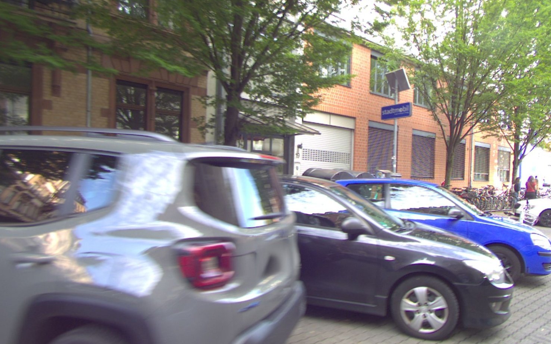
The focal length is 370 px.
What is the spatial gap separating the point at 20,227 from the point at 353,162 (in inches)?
610

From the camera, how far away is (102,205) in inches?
78.5

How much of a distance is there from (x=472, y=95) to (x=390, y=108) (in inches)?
360

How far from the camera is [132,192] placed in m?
1.91

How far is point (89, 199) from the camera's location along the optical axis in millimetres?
1965

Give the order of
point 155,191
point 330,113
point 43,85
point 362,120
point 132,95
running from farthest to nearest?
point 362,120
point 330,113
point 132,95
point 43,85
point 155,191

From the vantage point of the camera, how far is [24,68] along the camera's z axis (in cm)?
538

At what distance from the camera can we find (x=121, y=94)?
13.2 m

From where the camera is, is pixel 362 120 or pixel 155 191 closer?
pixel 155 191

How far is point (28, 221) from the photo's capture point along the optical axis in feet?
6.79

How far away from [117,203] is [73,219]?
0.28 metres

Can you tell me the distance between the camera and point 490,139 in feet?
81.0

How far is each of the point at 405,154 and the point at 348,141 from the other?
13.7 feet

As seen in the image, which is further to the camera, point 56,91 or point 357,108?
point 357,108

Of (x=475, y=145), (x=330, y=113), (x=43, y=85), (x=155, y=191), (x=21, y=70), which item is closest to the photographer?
(x=155, y=191)

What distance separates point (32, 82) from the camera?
953cm

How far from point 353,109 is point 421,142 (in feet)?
25.5

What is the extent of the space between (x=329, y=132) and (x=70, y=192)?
14.4 m

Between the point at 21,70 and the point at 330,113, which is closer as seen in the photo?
the point at 21,70

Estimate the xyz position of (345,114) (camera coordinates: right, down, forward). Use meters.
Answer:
(3.07, -2.44, 16.18)

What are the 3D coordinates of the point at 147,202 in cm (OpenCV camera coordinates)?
(-64, 15, 190)

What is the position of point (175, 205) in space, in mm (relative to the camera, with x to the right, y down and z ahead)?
(-487, 160, 1854)

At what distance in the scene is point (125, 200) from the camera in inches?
75.5
